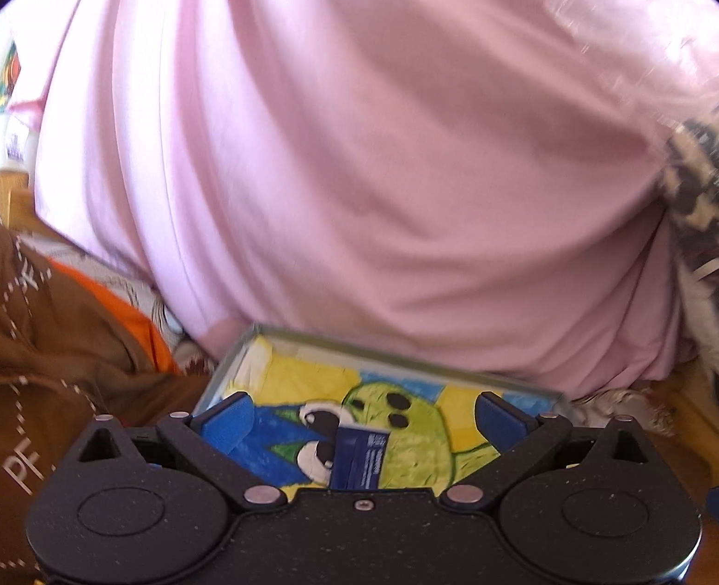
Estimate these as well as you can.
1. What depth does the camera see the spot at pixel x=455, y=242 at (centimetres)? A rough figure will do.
It's about 31 centimetres away.
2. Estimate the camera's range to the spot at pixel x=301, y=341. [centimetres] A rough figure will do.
Maybe 34 centimetres.
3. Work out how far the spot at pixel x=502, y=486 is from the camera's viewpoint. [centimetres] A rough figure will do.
Somewhere near 6 centimetres.
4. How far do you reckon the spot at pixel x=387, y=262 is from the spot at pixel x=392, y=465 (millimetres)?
~177 millimetres
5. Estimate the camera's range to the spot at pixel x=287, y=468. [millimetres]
Somewhere near 241 millimetres.
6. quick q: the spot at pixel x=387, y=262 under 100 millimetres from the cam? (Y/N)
N
